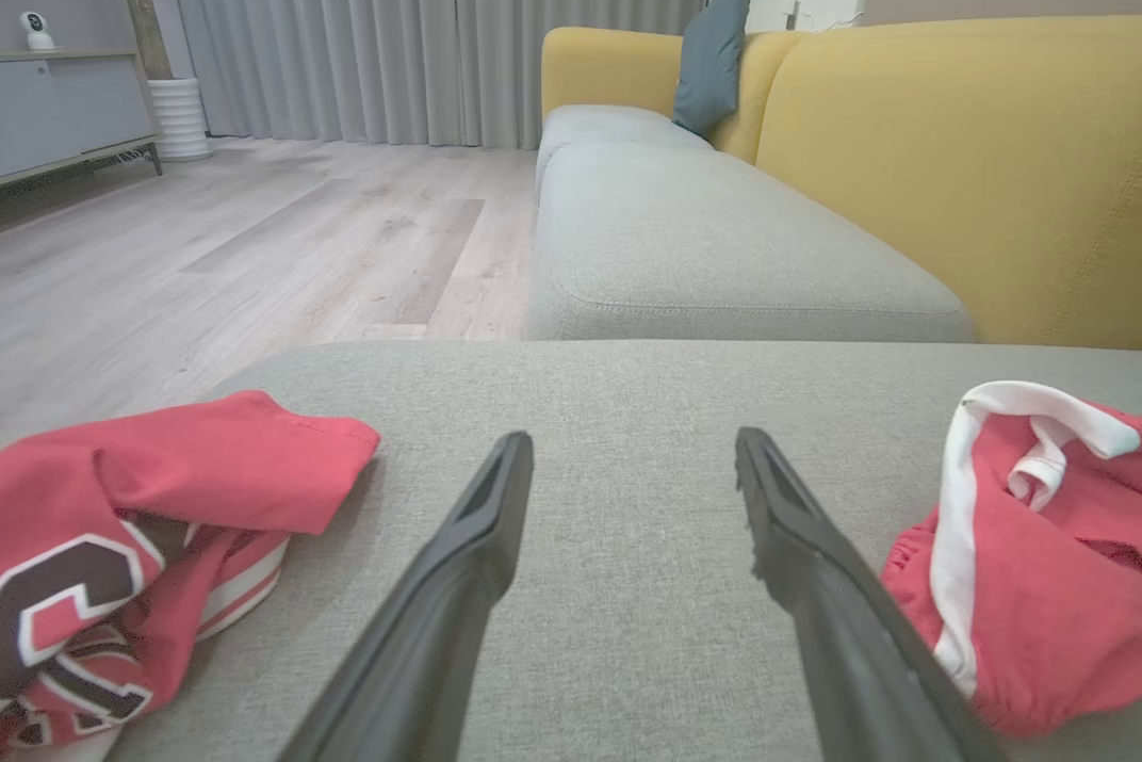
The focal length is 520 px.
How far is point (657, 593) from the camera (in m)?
0.21
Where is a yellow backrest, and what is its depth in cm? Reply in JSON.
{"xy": [1069, 156], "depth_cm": 57.3}
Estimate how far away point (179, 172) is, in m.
2.33
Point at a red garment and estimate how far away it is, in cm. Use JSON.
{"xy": [131, 515], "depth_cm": 15.8}
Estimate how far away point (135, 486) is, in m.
0.16
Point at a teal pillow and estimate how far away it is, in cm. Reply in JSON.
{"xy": [713, 38], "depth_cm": 164.7}
